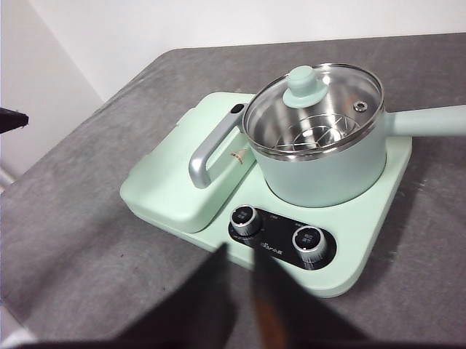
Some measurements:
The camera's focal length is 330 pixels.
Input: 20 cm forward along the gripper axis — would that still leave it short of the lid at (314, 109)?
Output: Yes
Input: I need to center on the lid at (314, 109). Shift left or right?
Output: Right
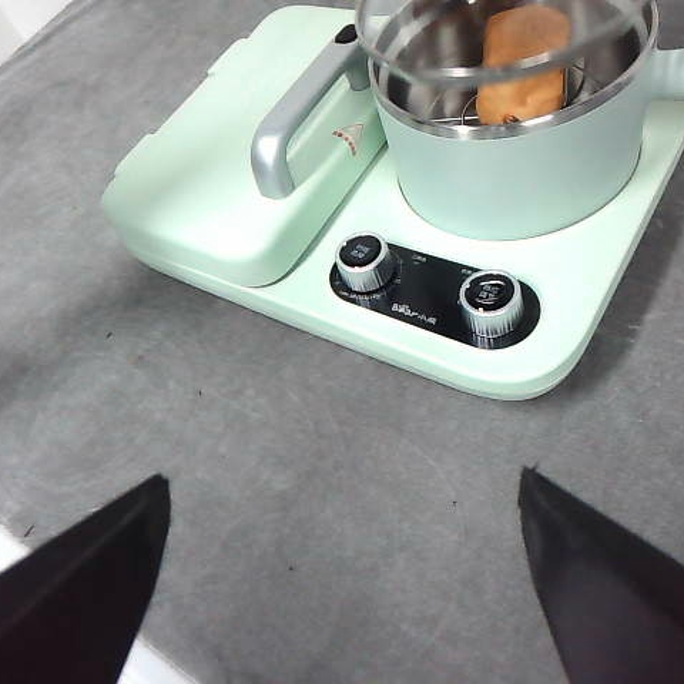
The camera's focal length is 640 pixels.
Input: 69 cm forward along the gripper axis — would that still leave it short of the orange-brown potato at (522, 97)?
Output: No
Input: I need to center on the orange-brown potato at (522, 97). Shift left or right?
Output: Right
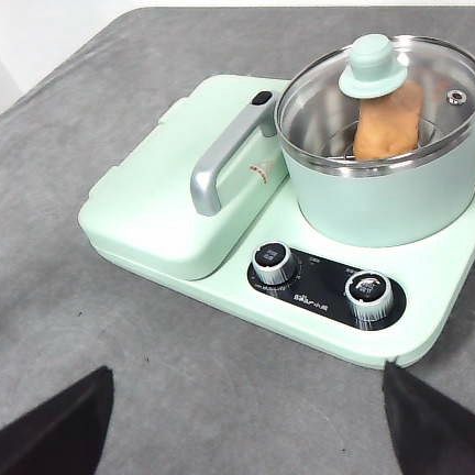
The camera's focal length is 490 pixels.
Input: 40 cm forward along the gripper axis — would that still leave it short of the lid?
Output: No
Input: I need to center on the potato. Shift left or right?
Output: Right
